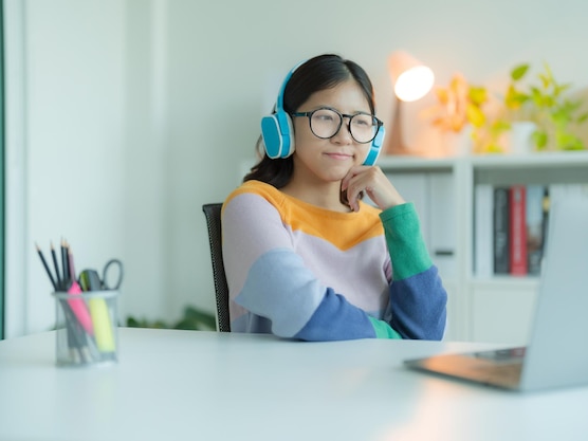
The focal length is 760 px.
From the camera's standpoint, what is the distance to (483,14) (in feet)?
9.86

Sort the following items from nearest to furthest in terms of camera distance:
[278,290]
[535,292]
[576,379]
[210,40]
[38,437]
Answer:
[38,437] < [576,379] < [278,290] < [535,292] < [210,40]

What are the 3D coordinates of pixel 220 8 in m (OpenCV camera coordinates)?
(-0.33, -0.94, 3.38)

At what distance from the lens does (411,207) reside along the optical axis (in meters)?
1.41

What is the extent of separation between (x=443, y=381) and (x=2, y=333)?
2.25 m

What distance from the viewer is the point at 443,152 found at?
2.95m

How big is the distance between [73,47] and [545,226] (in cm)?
194

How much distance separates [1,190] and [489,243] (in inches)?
69.3

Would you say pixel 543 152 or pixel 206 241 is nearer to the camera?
pixel 543 152

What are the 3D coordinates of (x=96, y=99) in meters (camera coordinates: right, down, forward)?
(-0.82, -0.50, 3.19)

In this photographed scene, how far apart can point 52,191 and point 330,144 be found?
1.73m

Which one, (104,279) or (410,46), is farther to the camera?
(410,46)

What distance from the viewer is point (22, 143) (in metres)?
2.76

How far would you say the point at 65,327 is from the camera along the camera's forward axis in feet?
3.13

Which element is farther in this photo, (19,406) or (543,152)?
(543,152)

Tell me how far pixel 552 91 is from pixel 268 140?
1785mm

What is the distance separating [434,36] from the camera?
3.06 metres

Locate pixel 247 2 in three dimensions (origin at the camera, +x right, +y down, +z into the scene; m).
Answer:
(-0.20, -0.95, 3.33)

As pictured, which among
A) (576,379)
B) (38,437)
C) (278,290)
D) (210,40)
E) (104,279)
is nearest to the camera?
(38,437)

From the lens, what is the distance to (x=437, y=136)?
3.05 metres

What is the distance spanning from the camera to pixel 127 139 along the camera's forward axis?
339cm

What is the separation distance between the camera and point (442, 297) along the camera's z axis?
1.38m

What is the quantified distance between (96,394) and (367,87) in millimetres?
934
